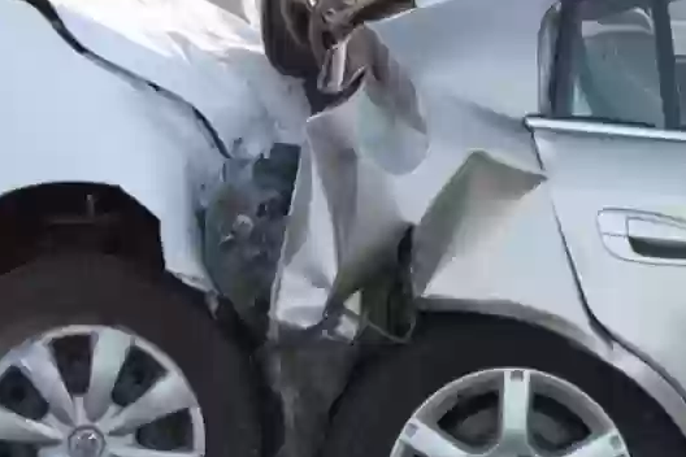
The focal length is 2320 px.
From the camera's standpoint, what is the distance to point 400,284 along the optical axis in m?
4.35

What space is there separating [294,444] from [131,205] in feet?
1.91

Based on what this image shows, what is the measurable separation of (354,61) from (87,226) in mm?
672

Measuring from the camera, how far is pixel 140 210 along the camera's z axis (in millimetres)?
4654

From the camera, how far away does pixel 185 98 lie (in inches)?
185

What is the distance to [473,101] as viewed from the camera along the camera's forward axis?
4.43 m

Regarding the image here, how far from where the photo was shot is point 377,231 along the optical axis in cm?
435

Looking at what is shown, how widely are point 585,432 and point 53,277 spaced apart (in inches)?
42.4

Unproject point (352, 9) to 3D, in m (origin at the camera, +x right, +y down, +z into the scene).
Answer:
(0.02, -0.47, 4.94)

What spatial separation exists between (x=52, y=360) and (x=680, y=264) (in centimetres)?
123

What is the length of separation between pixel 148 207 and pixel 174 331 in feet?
0.81

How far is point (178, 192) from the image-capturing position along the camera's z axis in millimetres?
4527

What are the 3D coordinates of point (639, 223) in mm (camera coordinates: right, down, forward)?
(554, -8, 4306)

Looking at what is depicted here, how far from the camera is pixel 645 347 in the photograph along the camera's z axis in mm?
4264

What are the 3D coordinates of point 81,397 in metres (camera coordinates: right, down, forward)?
(-0.51, 0.33, 4.56)

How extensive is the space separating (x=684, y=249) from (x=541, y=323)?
0.98 ft

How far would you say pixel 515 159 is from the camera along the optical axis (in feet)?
14.3

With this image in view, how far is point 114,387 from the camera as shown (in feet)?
15.0
